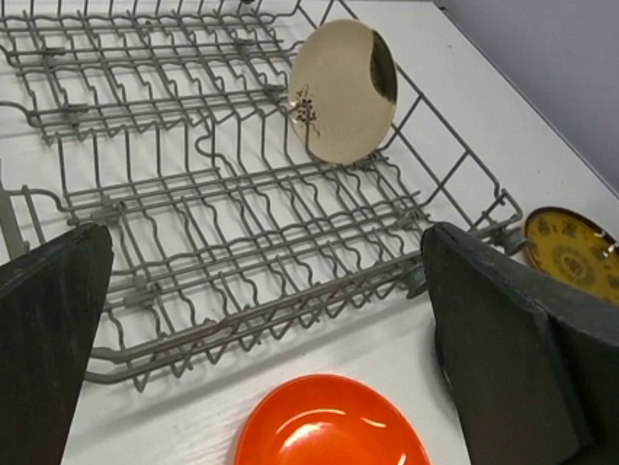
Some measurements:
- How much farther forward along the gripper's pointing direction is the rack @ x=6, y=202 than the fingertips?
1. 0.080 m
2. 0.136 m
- 2
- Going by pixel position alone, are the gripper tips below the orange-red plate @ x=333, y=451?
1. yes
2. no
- 2
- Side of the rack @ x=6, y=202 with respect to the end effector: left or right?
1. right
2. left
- 2
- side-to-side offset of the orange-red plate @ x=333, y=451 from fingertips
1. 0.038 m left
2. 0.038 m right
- 2
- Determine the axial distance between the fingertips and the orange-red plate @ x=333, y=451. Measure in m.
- 0.018 m
